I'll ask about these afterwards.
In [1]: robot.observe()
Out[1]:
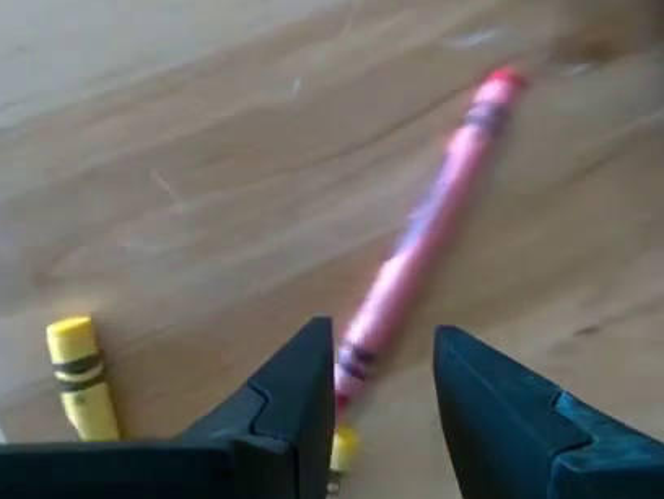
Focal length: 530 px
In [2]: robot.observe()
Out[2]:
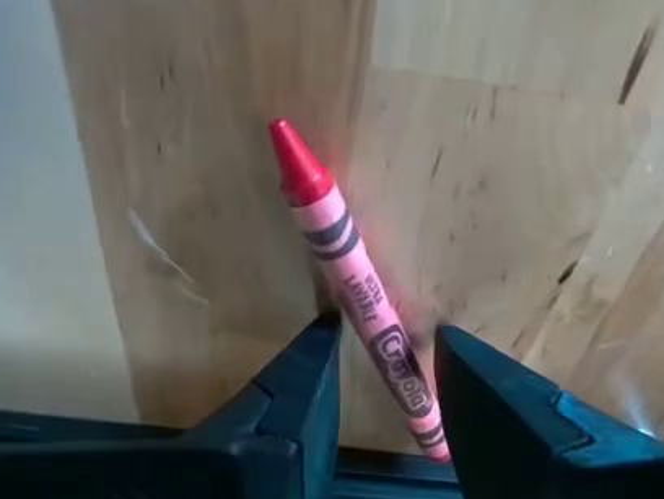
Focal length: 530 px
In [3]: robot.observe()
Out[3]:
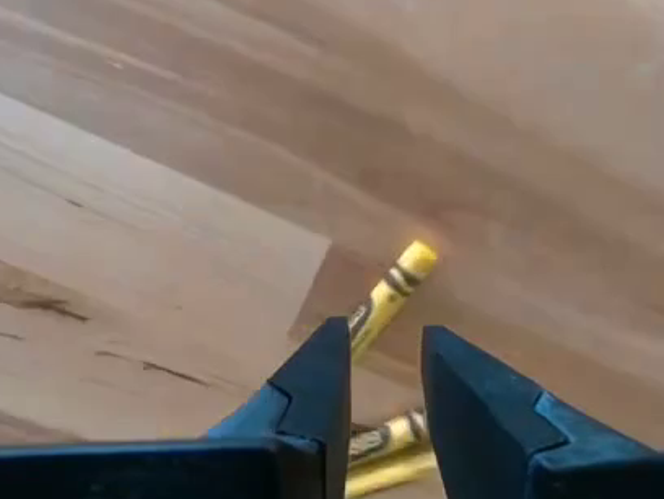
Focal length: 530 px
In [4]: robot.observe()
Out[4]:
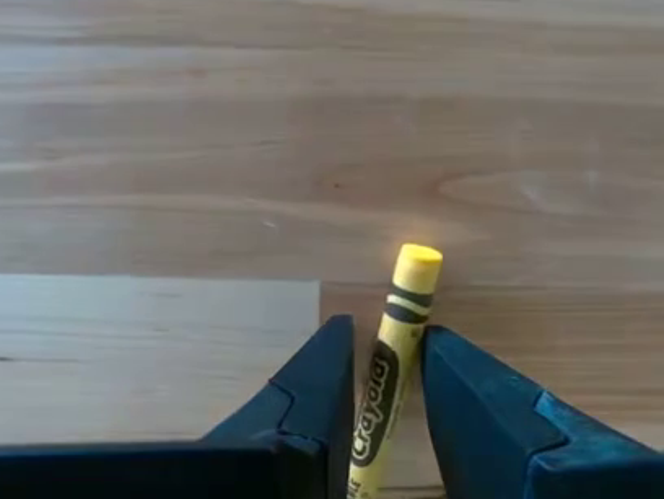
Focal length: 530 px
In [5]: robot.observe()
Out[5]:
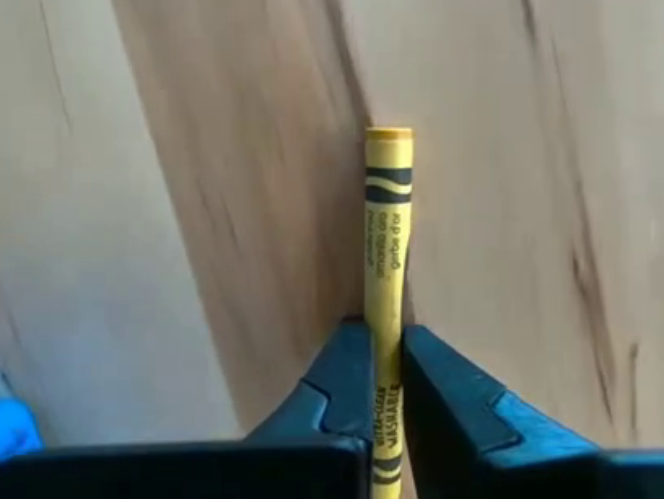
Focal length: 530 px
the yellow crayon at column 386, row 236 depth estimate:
9.8 centimeters
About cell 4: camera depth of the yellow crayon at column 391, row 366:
10.7 centimeters
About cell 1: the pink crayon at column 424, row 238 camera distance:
12.5 centimeters
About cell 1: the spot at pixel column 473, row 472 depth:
8.2 centimeters
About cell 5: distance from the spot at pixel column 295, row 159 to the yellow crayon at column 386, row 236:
2.4 centimeters
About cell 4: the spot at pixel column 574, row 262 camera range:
10.5 centimeters
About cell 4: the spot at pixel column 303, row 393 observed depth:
7.2 centimeters
